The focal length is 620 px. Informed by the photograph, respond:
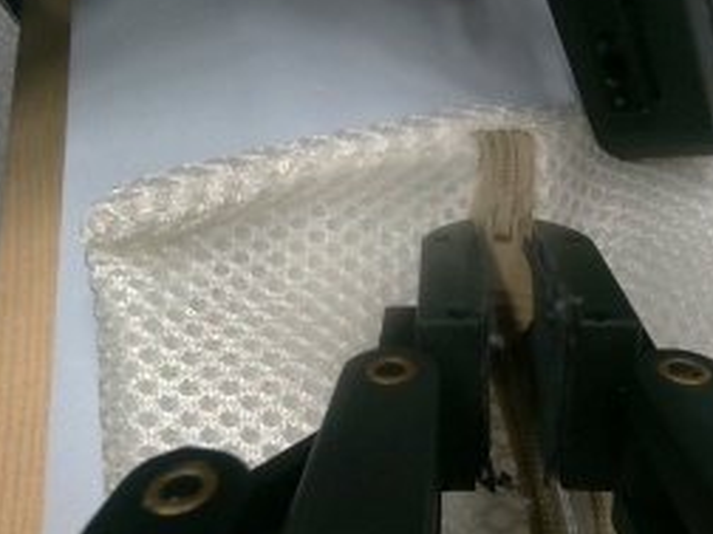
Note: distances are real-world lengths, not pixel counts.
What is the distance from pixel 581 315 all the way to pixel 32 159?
139mm

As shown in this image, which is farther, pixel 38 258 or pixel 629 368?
pixel 38 258

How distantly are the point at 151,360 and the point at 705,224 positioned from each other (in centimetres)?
9.6

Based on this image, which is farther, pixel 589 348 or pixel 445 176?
pixel 445 176

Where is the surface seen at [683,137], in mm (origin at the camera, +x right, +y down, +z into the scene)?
(55, -22, 97)

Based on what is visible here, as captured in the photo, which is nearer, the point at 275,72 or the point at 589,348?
the point at 589,348

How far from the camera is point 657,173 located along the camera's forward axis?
0.353ft

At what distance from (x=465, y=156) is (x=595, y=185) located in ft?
0.08

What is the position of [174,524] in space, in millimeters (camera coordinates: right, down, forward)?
(-16, 22, 57)

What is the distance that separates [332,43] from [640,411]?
0.11 meters

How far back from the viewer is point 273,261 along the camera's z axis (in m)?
0.10

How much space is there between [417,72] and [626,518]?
0.10 m

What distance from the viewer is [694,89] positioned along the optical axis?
9.1cm

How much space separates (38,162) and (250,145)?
5.6 centimetres

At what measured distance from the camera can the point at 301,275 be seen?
102 millimetres

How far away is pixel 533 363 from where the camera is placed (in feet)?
0.28

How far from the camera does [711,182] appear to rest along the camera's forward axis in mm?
113

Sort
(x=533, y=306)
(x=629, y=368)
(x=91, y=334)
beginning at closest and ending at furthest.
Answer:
(x=629, y=368), (x=533, y=306), (x=91, y=334)

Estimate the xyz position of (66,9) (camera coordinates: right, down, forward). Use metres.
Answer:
(-0.075, -0.067, 0.169)

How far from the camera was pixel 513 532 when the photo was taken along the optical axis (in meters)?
0.08

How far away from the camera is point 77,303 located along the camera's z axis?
0.430 feet

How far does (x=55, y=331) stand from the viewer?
13.0cm

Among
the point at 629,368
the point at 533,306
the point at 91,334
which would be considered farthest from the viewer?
the point at 91,334
